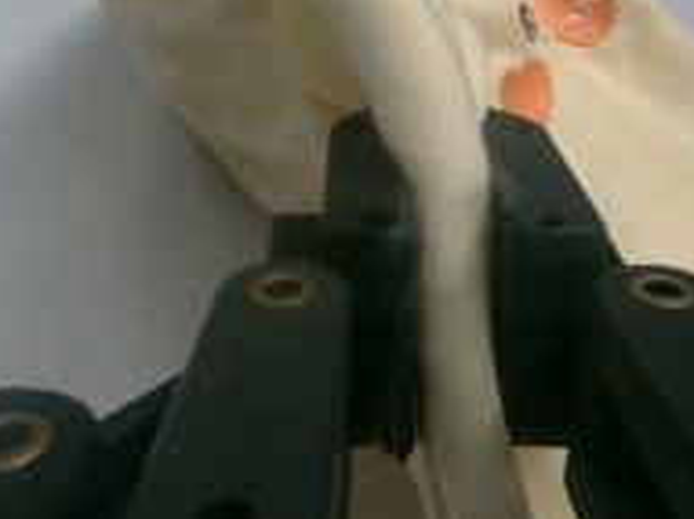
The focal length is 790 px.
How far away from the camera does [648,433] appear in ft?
0.222

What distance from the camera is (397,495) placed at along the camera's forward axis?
183 millimetres

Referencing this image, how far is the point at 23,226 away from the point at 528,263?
5.09 inches

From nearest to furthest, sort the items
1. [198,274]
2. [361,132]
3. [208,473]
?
1. [208,473]
2. [361,132]
3. [198,274]

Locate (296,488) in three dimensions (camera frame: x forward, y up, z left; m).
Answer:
(0.057, -0.016, 0.004)

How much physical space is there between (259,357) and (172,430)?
0.44 inches

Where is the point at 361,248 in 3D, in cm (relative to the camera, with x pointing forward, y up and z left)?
(8.8, 0.1, -0.2)

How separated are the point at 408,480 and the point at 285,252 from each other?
0.352 ft

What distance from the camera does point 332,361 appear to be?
7.1 cm

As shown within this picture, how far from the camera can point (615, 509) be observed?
7.8 cm

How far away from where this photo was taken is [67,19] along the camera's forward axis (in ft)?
0.680

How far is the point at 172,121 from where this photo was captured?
206mm

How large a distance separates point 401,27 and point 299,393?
0.051m

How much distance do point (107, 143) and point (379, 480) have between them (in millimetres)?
105

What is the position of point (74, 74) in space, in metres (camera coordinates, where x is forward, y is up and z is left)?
(0.201, 0.047, 0.069)

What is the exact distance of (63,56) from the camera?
20.2 cm

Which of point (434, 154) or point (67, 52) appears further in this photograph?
point (67, 52)

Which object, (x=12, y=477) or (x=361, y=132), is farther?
(x=361, y=132)

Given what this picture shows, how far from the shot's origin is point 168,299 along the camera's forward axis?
18.3 centimetres

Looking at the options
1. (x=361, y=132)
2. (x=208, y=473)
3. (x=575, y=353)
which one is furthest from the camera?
(x=361, y=132)

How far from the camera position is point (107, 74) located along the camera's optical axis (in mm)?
205

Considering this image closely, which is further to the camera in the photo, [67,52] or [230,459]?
[67,52]

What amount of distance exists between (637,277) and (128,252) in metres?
0.131
